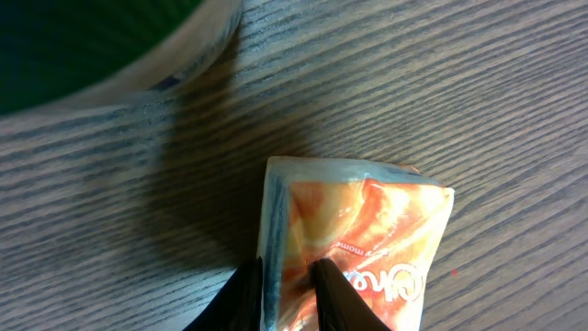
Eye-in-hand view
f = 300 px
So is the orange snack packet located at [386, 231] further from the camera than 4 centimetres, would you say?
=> yep
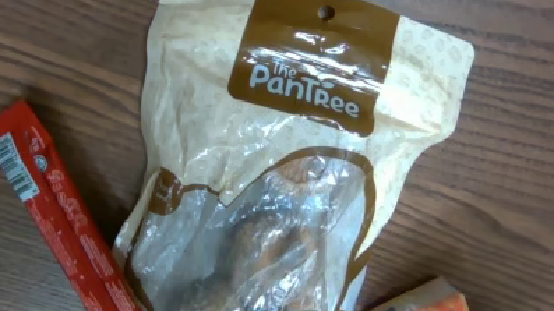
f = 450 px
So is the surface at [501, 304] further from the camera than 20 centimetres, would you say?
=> yep
